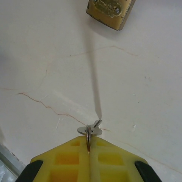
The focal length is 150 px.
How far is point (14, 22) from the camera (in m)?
0.145
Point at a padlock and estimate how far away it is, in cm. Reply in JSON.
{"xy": [110, 11], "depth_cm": 9.8}
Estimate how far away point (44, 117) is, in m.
0.140
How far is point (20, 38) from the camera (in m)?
0.144
